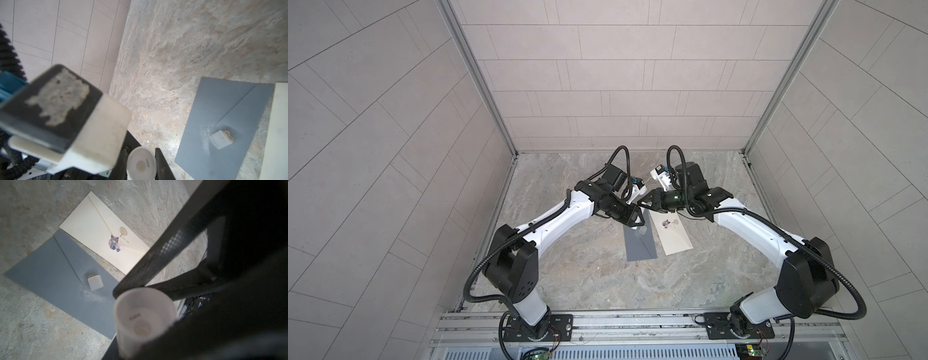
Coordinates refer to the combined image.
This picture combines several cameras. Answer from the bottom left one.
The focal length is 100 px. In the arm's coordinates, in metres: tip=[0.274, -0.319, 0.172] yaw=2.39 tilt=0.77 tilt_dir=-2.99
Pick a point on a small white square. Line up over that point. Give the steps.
Small white square: at (95, 283)
Spot straight below the gripper: (101, 307)
Error right in the image ≈ -0.016 m
Error up in the image ≈ 0.049 m
Image right, in the arm's axes = (cos(yaw), sin(yaw)) = (cos(2.39), sin(2.39)) = (-0.731, 0.683)
Image up, in the arm's axes = (-sin(yaw), cos(yaw)) = (-0.683, -0.731)
Move = error right × image right + error up × image up = -0.016 × (-0.731, 0.683) + 0.049 × (-0.683, -0.731) = (-0.022, -0.047) m
New position = tip + move = (0.274, -0.319) + (-0.022, -0.047) = (0.252, -0.366) m
Distance to move = √((-0.022)² + (-0.047)²) = 0.052 m
Lined up to begin with (within 0.02 m)? 0.052 ≥ 0.02, so no
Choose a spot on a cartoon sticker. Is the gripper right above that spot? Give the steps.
Cartoon sticker: at (114, 243)
Spot straight below the gripper: (101, 307)
Error right in the image ≈ 0.025 m
Error up in the image ≈ 0.145 m
Image right, in the arm's axes = (cos(yaw), sin(yaw)) = (cos(2.39), sin(2.39)) = (-0.731, 0.683)
Image up, in the arm's axes = (-sin(yaw), cos(yaw)) = (-0.683, -0.731)
Move = error right × image right + error up × image up = 0.025 × (-0.731, 0.683) + 0.145 × (-0.683, -0.731) = (-0.117, -0.089) m
New position = tip + move = (0.274, -0.319) + (-0.117, -0.089) = (0.157, -0.408) m
Distance to move = √((-0.117)² + (-0.089)²) = 0.147 m
Lined up (within 0.02 m)? 0.147 ≥ 0.02, so no
